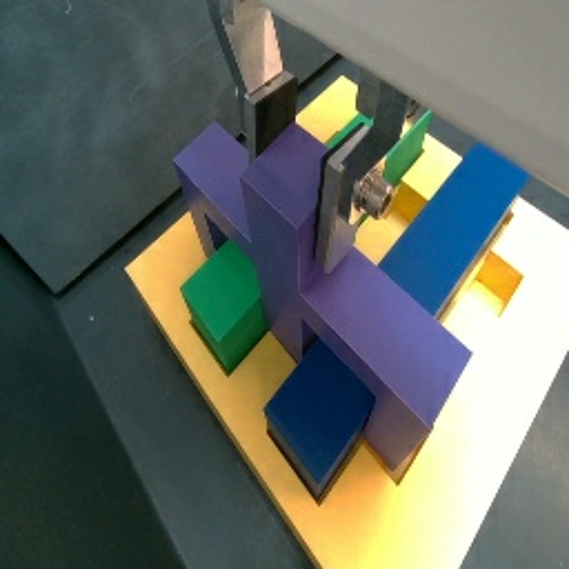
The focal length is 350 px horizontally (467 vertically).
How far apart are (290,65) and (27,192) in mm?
273

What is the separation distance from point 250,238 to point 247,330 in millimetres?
50

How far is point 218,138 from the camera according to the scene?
19.1 centimetres

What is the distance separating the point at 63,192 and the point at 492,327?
0.330m

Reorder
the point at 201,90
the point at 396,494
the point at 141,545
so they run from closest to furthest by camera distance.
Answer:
the point at 396,494, the point at 141,545, the point at 201,90

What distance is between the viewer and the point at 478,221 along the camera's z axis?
20.6 cm

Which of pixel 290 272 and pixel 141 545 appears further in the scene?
pixel 141 545

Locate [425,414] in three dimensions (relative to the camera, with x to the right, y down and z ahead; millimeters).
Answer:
(53, 35, 125)

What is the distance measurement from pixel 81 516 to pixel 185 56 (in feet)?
0.976

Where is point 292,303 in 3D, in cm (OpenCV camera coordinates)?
(0.7, 0.6, 16.1)

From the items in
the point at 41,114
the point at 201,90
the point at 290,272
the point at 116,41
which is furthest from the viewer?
the point at 201,90

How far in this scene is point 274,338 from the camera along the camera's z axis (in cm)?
21.2

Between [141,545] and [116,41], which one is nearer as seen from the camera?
[141,545]

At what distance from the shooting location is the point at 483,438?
18.1cm

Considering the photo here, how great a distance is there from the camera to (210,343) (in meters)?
0.208

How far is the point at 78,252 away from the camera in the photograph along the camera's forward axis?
30.0 cm

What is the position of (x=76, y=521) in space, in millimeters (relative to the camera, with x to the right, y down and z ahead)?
(-99, 87, 170)

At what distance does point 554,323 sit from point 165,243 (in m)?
0.252

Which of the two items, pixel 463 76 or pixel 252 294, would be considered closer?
pixel 463 76

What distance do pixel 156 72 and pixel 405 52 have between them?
1.027 feet

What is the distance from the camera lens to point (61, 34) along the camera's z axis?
0.283m

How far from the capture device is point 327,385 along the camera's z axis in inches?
6.63

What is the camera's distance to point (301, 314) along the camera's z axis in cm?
15.9
